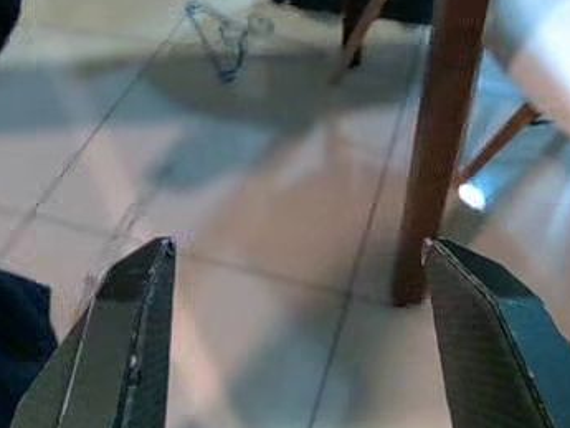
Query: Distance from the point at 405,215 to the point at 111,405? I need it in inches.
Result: 31.6 inches
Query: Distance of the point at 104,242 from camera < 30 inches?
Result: No
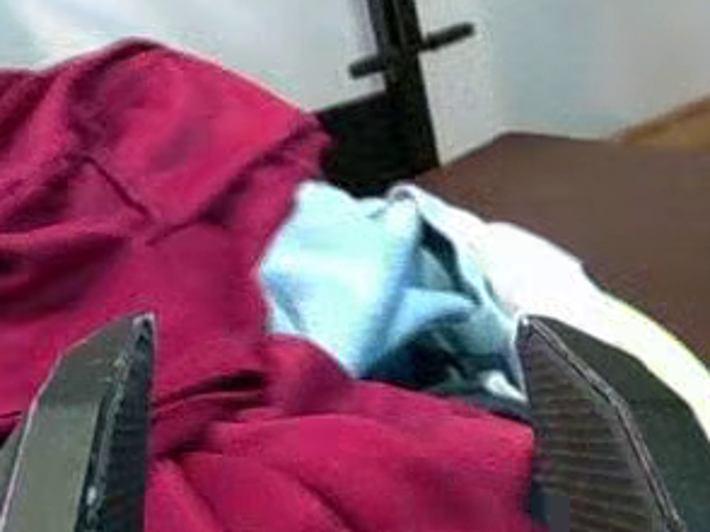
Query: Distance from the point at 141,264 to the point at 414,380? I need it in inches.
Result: 2.8 inches
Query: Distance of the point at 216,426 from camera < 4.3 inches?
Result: No
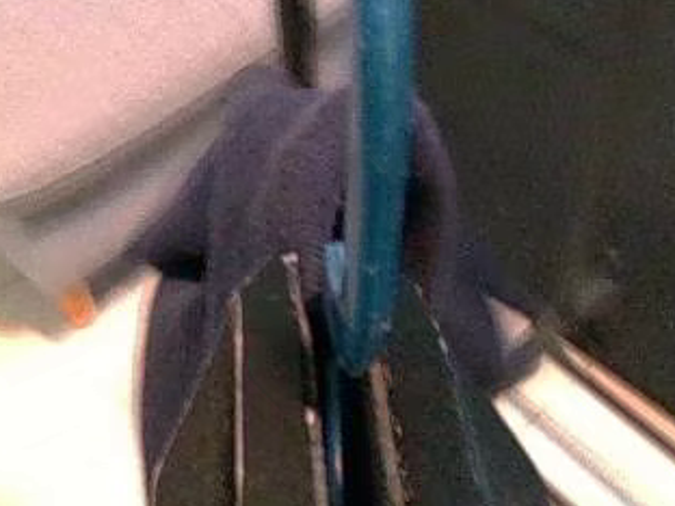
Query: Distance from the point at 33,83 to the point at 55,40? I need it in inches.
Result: 2.5 inches
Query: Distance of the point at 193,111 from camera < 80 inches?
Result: Yes
